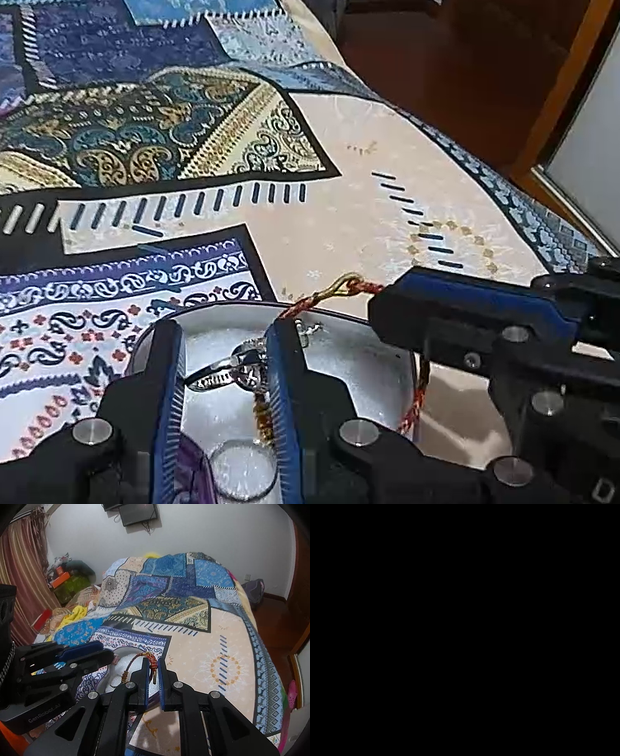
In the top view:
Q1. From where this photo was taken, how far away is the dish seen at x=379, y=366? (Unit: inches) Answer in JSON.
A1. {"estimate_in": 6.8}

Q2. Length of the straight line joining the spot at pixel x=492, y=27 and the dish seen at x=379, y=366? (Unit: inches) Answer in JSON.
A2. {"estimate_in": 77.2}

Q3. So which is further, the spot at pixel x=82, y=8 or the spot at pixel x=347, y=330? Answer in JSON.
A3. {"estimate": "spot at pixel x=82, y=8"}

